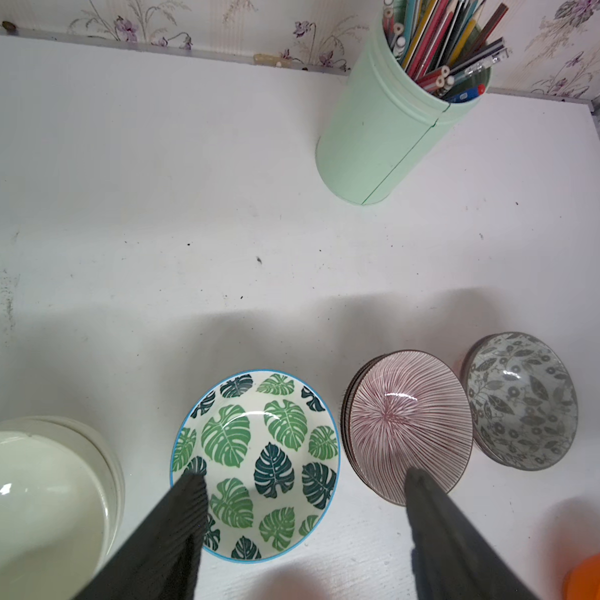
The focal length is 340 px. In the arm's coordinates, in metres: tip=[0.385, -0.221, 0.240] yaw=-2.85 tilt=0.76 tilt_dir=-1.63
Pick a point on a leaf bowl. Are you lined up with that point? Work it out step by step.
Leaf bowl: pixel (244, 431)
Going straight down, the gripper lands at: (232, 418)
Gap right in the picture ≈ 0.011 m
Gap up in the picture ≈ -0.009 m
Picture right, in the arm's axes = (cos(yaw), sin(yaw)) = (cos(-2.85), sin(-2.85)) = (-0.958, -0.287)
Picture up, in the arm's axes = (-sin(yaw), cos(yaw)) = (0.287, -0.958)
Move = gap right × picture right + gap up × picture up = 0.011 × (-0.958, -0.287) + (-0.009) × (0.287, -0.958) = (-0.013, 0.005) m
Goal = tip + move = (0.385, -0.221) + (-0.013, 0.005) = (0.372, -0.216) m
Length of the move = √((-0.013)² + 0.005²) = 0.014 m
Lined up (within 0.02 m)? 0.014 < 0.02, so yes
